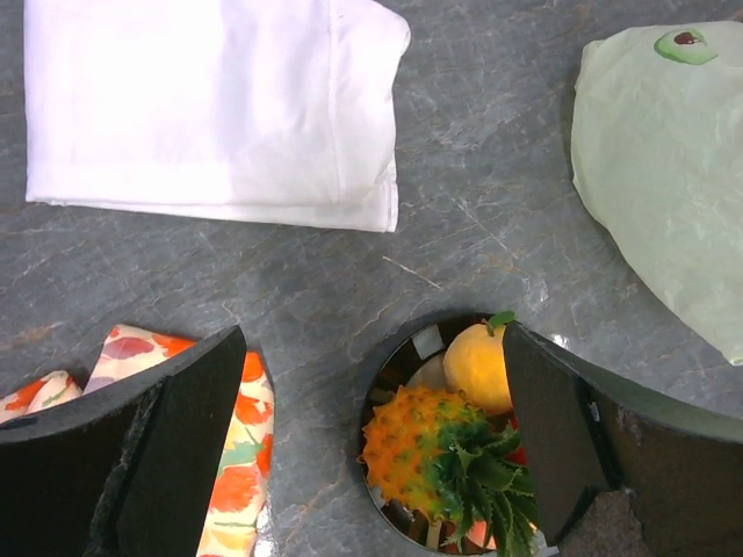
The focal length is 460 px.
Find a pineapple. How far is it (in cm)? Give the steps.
Location: (434, 455)
Edge pixels: (428, 519), (490, 423)
Apparent size = sqrt((490 - 428)^2 + (519 - 423)^2) = 114 px
True size ≈ 8.2 cm
Depth = focal length * true size / apparent size = 460 * 8.2 / 114 = 33.1 cm
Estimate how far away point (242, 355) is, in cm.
15.2
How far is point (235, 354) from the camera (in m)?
0.141
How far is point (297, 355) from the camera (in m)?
0.415
